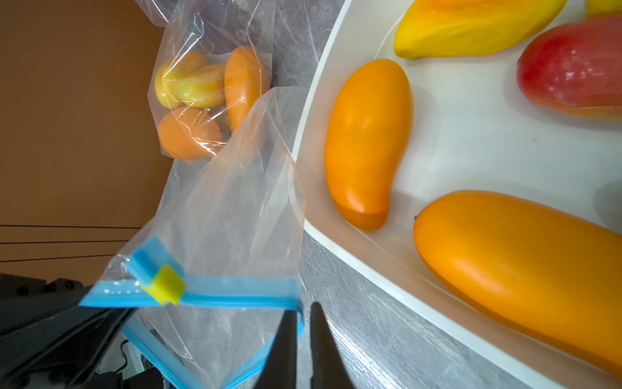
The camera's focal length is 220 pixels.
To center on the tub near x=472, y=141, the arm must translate right.
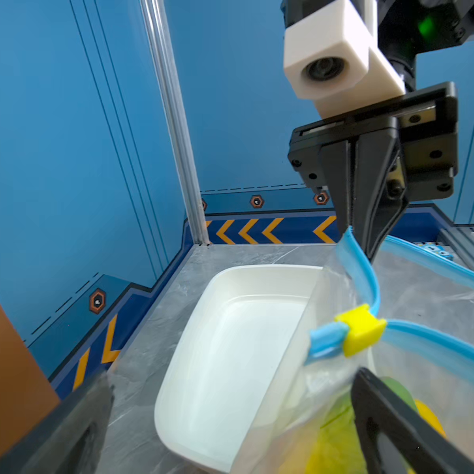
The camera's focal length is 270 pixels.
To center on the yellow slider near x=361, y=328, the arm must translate right.
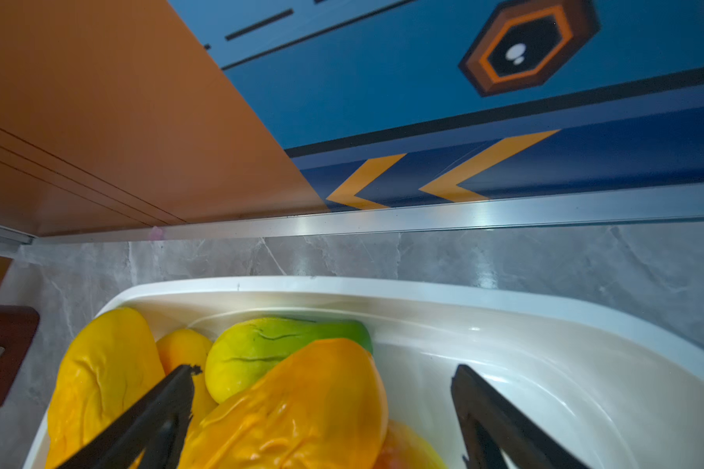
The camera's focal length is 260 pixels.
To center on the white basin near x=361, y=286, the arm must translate right.
